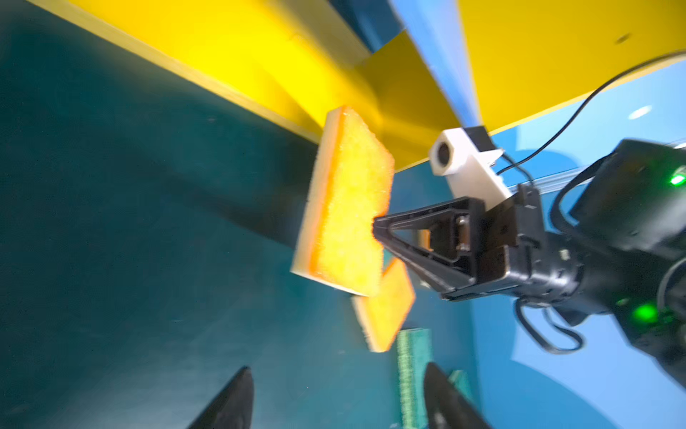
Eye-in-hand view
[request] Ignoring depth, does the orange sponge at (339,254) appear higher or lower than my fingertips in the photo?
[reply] Higher.
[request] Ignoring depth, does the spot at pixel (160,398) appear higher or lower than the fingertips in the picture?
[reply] Lower.
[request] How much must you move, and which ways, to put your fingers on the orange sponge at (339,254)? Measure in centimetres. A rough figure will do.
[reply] Right by 0cm; up by 1cm; forward by 7cm.
